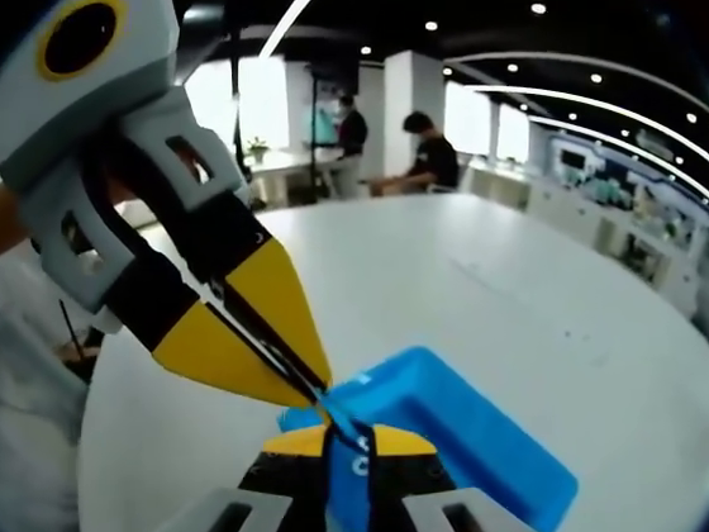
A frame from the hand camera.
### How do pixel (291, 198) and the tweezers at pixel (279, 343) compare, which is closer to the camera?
The tweezers at pixel (279, 343)

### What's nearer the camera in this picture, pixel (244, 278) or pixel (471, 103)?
Pixel (244, 278)

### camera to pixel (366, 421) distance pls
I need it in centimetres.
Approximately 18.7 cm

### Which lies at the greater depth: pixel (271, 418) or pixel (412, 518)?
Pixel (271, 418)

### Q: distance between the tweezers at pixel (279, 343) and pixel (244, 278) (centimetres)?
Approximately 2.2 cm

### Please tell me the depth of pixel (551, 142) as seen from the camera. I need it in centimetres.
Approximately 390.3 cm

